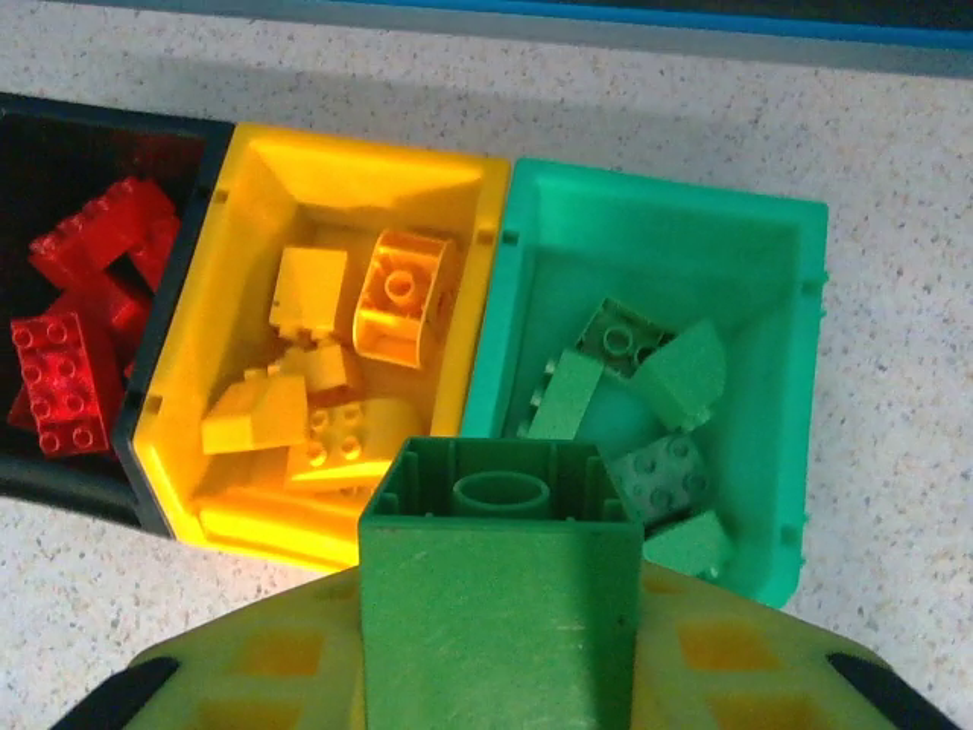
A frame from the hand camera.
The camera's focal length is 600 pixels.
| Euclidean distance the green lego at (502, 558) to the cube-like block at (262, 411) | 19.8 centimeters |
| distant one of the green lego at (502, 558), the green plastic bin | The green plastic bin |
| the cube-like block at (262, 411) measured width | 4.0 centimeters |
